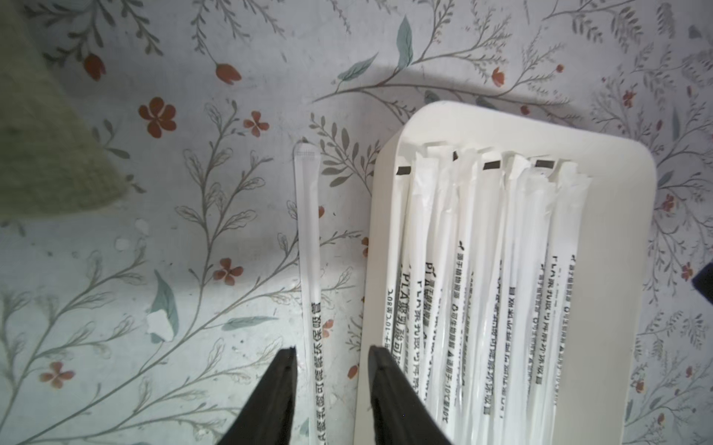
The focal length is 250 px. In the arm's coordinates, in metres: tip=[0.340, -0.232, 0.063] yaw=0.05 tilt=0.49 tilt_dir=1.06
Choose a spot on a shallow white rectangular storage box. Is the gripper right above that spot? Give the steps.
Shallow white rectangular storage box: pixel (615, 160)
Going straight down, the gripper lands at: (317, 312)
Offset right in the picture ≈ 0.190 m
Offset up in the picture ≈ 0.083 m
Picture right, in the arm's axes = (cos(yaw), sin(yaw)) = (cos(0.05), sin(0.05)) = (0.999, 0.050)
Picture up, in the arm's axes = (-sin(yaw), cos(yaw)) = (-0.050, 0.999)
Move = offset right × picture right + offset up × picture up = 0.190 × (0.999, 0.050) + 0.083 × (-0.050, 0.999) = (0.186, 0.092) m
New position = tip + move = (0.340, -0.232) + (0.186, 0.092) = (0.526, -0.140) m
Length of the move = √(0.186² + 0.092²) = 0.208 m
Lined up (within 0.02 m)? 0.208 ≥ 0.02, so no
